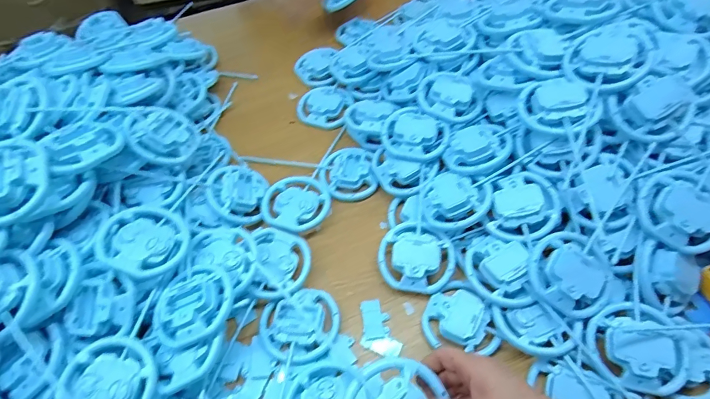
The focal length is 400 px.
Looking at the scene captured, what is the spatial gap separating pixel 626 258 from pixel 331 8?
2.376 ft

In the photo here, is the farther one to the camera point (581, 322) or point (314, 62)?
point (314, 62)

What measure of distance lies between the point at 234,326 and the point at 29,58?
628mm

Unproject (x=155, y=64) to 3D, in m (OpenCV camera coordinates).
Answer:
(-0.365, -0.248, 0.736)

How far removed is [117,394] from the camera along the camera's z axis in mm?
457

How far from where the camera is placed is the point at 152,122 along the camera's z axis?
0.600 m

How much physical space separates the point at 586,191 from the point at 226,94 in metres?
0.702

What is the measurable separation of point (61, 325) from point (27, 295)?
59mm

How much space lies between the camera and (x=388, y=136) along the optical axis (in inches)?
25.46

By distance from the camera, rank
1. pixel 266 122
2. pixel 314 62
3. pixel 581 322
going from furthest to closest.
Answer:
1. pixel 266 122
2. pixel 314 62
3. pixel 581 322

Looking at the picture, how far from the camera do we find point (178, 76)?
2.507 ft

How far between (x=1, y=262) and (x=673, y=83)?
882 millimetres

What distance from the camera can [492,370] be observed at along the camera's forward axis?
34.2 cm

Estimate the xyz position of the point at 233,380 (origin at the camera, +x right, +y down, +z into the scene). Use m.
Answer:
(-0.154, 0.229, 0.507)

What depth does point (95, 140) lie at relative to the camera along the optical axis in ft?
1.721

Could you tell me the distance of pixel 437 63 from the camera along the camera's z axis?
0.722 m

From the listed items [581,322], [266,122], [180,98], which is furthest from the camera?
[266,122]

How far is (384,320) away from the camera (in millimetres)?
543

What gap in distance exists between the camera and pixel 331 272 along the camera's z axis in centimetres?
59.8

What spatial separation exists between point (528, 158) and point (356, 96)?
361mm

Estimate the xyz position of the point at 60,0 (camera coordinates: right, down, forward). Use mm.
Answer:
(-930, -628, 1267)

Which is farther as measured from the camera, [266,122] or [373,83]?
[266,122]
